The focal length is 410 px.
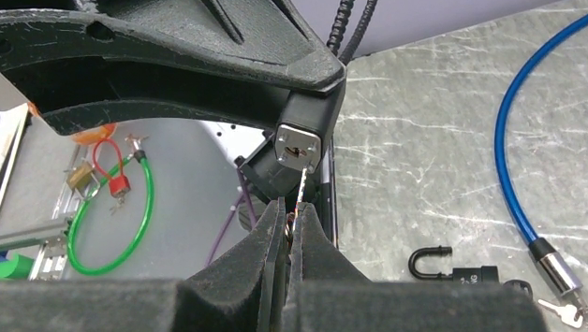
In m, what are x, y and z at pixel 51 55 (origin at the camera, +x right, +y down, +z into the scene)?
(-0.084, -0.038, 0.142)

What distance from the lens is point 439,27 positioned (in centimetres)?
68.2

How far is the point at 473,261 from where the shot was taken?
0.469 m

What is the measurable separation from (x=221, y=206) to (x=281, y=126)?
0.538m

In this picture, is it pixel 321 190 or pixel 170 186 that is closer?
pixel 321 190

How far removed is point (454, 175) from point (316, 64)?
17.56 inches

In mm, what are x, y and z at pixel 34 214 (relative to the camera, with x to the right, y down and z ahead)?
(-538, 101, 857)

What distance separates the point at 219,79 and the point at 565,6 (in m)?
0.640

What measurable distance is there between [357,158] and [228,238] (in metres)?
0.227

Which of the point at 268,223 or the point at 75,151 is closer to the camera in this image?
the point at 268,223

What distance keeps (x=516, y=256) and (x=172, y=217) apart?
0.513 meters

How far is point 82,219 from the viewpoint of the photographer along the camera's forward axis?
77.9cm

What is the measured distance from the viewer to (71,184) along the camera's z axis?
820 millimetres

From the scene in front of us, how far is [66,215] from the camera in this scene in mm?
789

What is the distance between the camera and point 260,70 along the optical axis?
136 millimetres

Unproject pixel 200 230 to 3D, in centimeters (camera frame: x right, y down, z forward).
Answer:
(-14.7, 10.2, 65.0)

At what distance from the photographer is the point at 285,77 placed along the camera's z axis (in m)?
0.135

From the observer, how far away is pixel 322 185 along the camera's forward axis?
596 mm

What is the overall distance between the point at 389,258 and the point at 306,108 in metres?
0.415

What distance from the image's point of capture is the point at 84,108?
0.176m

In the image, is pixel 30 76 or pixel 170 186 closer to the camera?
pixel 30 76

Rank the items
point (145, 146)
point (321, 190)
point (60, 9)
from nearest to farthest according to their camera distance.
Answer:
1. point (60, 9)
2. point (321, 190)
3. point (145, 146)

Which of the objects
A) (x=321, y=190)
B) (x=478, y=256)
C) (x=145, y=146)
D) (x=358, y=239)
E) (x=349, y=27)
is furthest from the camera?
(x=145, y=146)
